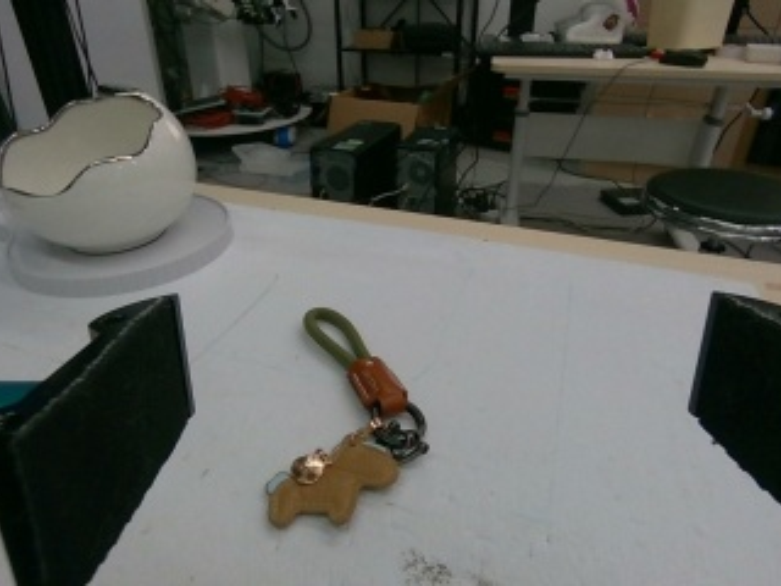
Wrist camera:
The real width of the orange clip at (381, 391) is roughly 2.3 centimeters.
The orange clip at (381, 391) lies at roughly 26.7 centimeters from the camera.
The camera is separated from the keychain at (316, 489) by 22.6 centimeters.
